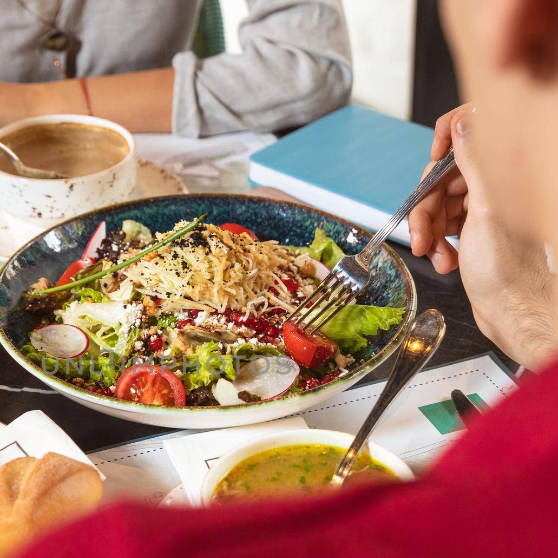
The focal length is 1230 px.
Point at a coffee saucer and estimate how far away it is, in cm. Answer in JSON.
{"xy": [19, 230], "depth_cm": 93.1}
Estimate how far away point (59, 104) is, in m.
1.08
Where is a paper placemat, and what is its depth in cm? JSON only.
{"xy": [342, 412], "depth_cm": 75.4}
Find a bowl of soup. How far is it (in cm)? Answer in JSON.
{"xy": [294, 467], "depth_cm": 67.7}
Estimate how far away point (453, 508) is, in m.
0.42
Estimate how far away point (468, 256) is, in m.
0.81
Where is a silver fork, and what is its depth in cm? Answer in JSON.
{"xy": [362, 260], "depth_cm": 80.7}
